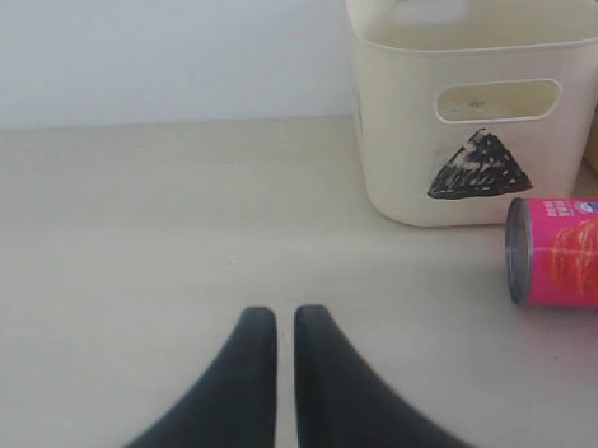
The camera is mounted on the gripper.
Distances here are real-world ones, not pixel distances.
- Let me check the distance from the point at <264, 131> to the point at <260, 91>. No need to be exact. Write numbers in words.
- five centimetres
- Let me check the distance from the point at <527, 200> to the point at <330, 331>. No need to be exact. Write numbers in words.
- thirty-two centimetres
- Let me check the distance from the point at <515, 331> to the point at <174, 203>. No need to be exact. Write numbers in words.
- thirty centimetres
